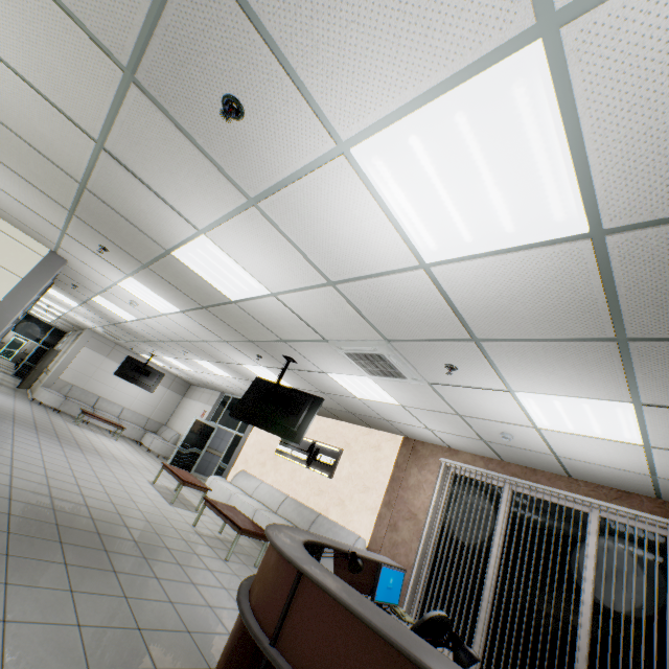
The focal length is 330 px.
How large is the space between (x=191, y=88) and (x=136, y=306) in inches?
249

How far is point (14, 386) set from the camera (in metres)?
14.5

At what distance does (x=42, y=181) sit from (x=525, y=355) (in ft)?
17.7

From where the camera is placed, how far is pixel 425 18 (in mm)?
1266

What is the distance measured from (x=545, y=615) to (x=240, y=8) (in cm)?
719

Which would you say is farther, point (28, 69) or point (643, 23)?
point (28, 69)

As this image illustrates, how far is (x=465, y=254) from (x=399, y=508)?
6054 mm

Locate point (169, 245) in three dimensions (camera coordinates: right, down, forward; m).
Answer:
(-1.91, -1.04, 3.88)

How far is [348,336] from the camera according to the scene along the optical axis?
405cm

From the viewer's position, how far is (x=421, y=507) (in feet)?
21.2

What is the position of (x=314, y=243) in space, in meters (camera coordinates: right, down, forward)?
(-0.17, -0.75, 2.74)

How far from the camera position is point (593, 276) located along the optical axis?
1.94 meters

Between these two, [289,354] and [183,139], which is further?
[289,354]

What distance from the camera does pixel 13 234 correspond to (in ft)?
18.8

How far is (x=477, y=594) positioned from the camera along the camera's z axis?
5.34 m

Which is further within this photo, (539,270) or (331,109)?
(539,270)

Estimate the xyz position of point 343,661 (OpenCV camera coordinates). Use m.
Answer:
(0.04, 1.63, 1.67)

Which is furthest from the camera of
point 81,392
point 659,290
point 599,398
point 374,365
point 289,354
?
point 81,392

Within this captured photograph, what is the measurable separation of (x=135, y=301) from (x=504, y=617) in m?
8.42

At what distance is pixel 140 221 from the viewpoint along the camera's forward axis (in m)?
3.65

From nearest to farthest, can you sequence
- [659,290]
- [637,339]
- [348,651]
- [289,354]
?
[348,651]
[659,290]
[637,339]
[289,354]

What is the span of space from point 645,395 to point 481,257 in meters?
1.93

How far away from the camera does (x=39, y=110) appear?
270 cm
